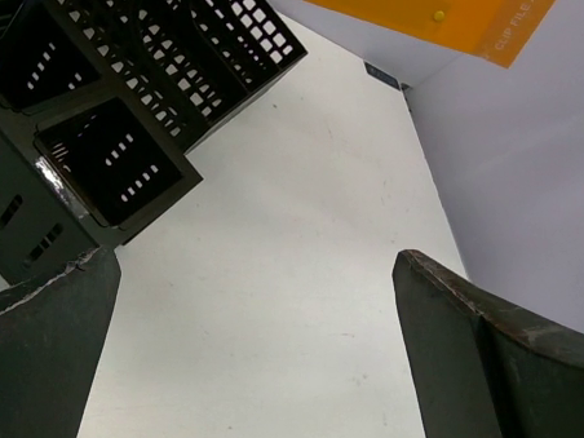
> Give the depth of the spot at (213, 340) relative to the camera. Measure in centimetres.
48.4 cm.
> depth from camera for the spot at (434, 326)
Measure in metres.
0.115 m.
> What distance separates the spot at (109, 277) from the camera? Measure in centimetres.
14.5 cm.
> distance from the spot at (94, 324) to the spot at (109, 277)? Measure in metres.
0.017 m.
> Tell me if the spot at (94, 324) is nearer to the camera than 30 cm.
Yes.
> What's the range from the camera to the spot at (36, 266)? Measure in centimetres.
34.8 cm.
